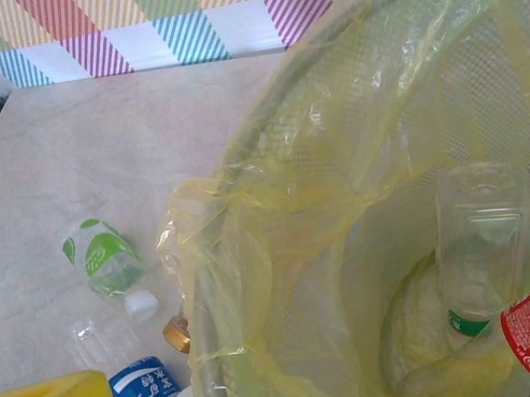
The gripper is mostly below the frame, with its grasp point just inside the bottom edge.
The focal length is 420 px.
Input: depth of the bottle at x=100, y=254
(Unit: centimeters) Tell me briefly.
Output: It's 46.9 cm away.
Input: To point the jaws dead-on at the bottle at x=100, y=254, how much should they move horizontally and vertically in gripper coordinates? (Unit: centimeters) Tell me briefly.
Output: The gripper should go 24.2 cm left and 15.7 cm down.
